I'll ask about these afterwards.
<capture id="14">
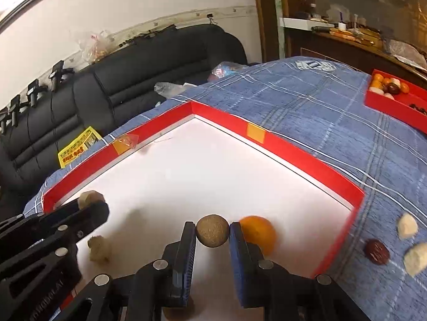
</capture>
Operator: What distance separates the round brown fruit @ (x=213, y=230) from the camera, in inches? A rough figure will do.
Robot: about 4 inches
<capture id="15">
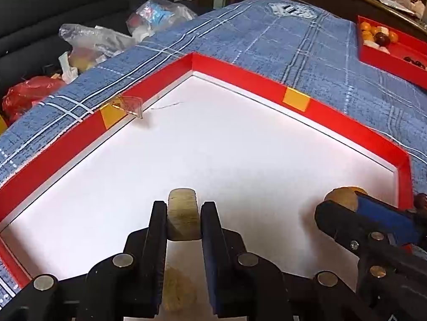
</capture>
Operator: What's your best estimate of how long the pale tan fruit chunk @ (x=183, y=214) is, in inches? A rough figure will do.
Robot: about 1 inch
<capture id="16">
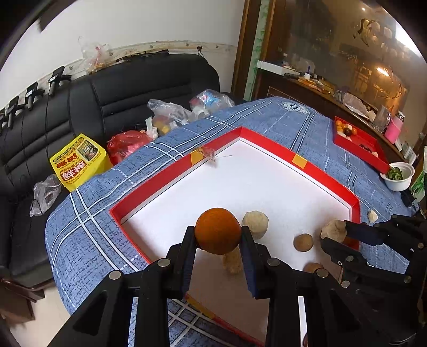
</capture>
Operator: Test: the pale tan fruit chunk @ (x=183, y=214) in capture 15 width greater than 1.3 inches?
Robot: no
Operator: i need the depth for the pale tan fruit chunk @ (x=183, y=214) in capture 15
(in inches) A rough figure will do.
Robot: about 4 inches
